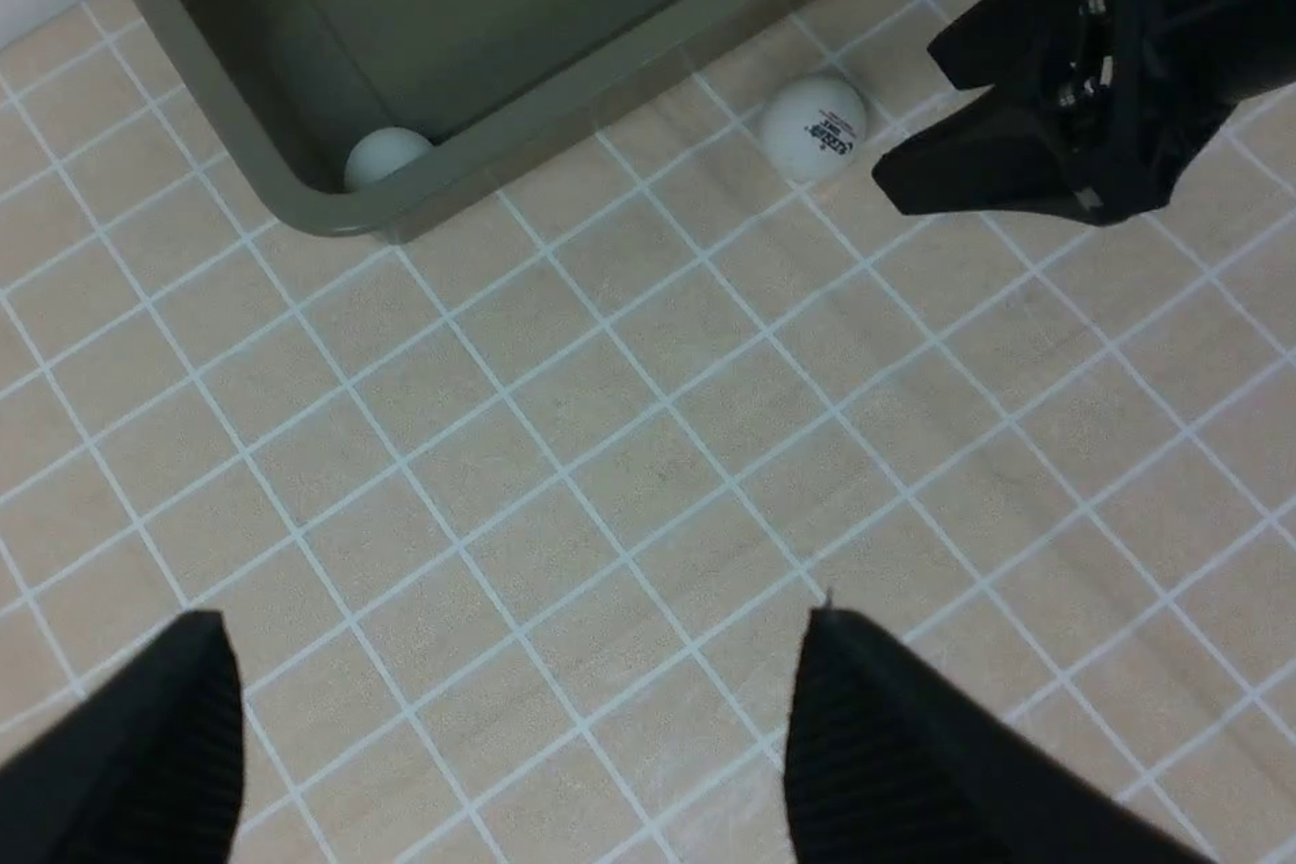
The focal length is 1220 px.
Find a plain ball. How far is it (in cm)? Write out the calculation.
Pixel: (815, 112)
Endpoints: (765, 151), (862, 103)
Apparent span = √((862 - 765)² + (151 - 103)²) = 108 px
Actual span ≈ 4.0 cm
Depth = focal length × actual span / apparent span = 1220 × 4.0 / 108 = 45.2 cm
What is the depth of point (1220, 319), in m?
0.466
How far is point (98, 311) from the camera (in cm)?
49.5
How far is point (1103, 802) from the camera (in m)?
0.082
